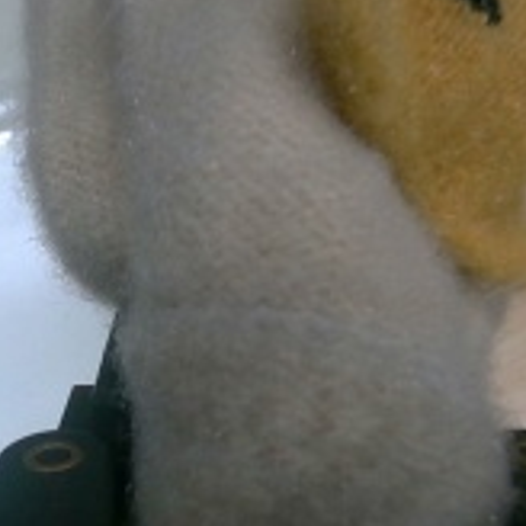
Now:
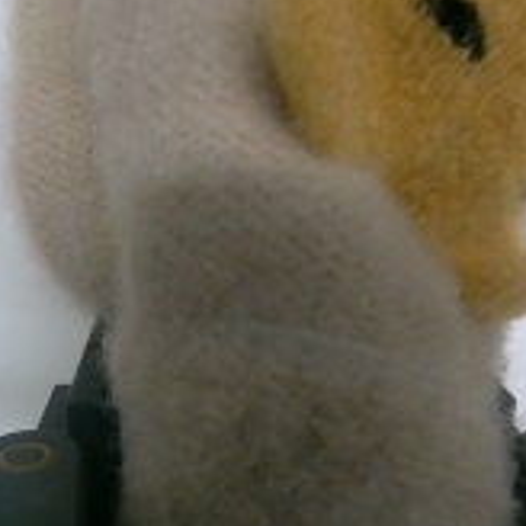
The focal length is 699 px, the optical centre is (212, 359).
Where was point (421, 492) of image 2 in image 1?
moved
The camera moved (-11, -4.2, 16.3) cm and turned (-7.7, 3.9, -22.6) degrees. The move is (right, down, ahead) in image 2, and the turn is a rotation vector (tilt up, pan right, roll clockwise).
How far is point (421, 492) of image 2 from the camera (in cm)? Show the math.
Match in image 1: it moved, so can't triangulate
Depth ≈ 6.8 cm
